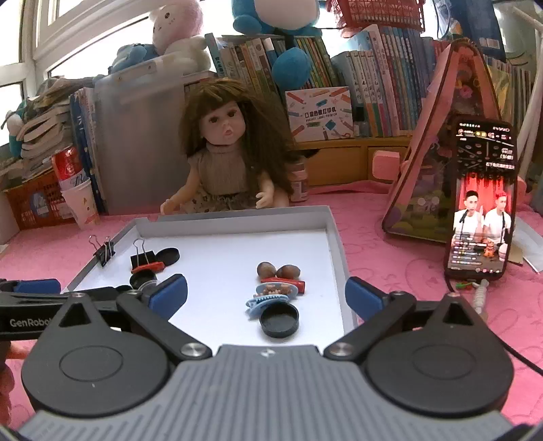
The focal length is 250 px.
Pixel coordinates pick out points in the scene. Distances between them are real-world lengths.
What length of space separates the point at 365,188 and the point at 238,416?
1.473 feet

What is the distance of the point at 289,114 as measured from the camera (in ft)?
1.370

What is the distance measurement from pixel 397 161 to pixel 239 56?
0.358 m

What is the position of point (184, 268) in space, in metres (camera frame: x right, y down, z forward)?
(-0.102, 0.064, 0.291)

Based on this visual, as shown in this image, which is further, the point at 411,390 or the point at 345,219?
the point at 345,219

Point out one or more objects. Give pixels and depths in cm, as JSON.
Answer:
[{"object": "blue hair clip", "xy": [268, 300], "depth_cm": 21.5}]

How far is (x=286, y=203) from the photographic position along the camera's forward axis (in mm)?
383

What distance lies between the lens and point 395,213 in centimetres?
28.3

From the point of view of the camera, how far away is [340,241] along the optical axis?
0.249 meters

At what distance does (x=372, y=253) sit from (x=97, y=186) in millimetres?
545

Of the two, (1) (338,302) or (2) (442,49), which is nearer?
(1) (338,302)

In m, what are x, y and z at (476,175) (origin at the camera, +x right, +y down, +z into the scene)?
(0.206, -0.040, 0.185)

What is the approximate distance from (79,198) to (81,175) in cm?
4.8

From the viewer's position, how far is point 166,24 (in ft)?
1.348

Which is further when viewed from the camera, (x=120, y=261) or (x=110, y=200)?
(x=110, y=200)

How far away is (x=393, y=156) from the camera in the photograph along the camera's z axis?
29.9 centimetres

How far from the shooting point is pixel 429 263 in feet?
0.794

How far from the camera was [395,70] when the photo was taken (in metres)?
0.386
